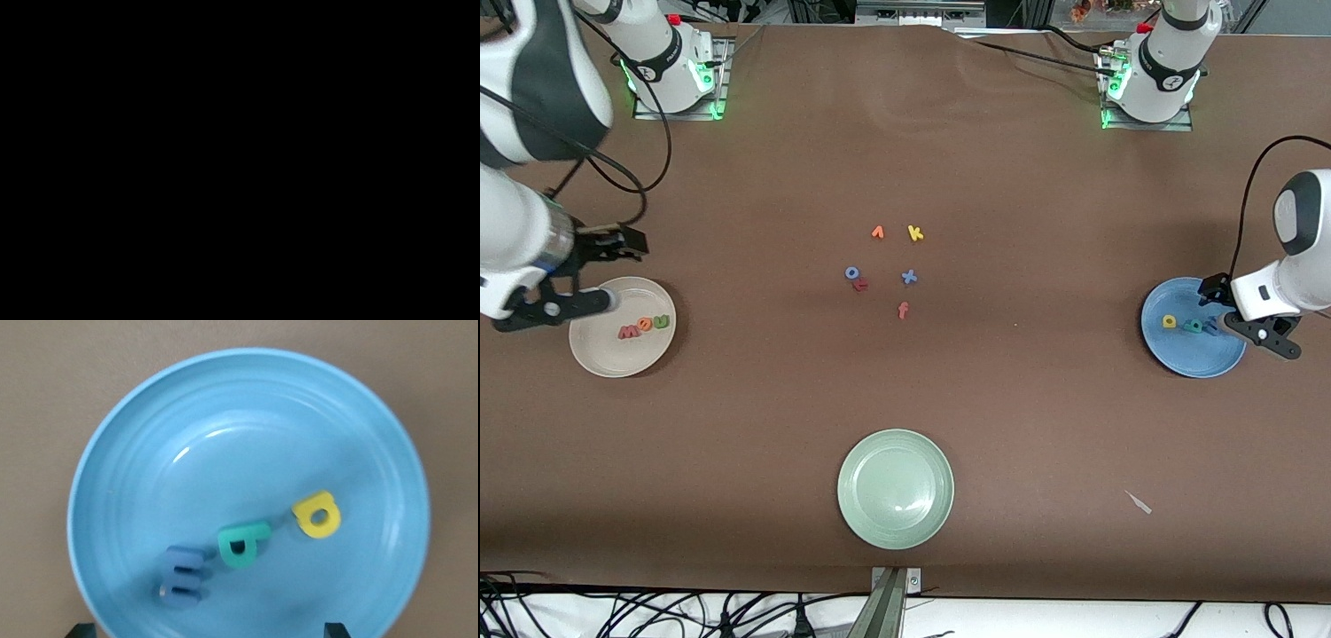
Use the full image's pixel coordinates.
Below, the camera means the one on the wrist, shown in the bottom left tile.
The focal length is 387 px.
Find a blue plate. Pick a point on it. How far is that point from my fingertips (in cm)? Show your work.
Where the fingertips would meet: pixel (211, 632), depth: about 16.4 cm
Blue plate: pixel (133, 472), depth: about 21.9 cm
Ahead = object depth - fingertip depth = 21.9 - 16.4 = 5.5 cm
Right of the fingertips: about -4.8 cm
Down from the fingertips: about -7.0 cm
Straight-line distance = sqrt(ahead^2 + right^2 + down^2) = sqrt(5.5^2 + (-4.8)^2 + (-7.0)^2) = 10.1 cm
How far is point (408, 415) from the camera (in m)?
0.229
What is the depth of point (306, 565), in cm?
23.5
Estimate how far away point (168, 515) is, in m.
0.227
